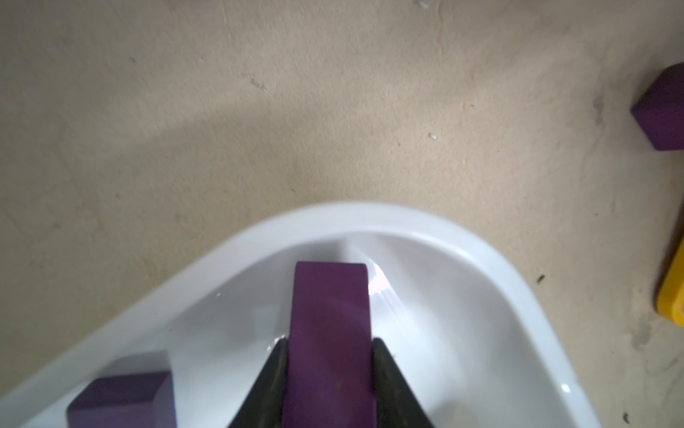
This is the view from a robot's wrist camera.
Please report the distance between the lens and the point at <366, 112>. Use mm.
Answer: Around 107 millimetres.
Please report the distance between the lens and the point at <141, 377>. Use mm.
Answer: Around 102 millimetres.
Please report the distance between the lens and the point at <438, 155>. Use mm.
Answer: Around 115 millimetres.
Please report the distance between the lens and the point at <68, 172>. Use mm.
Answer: Around 90 millimetres.
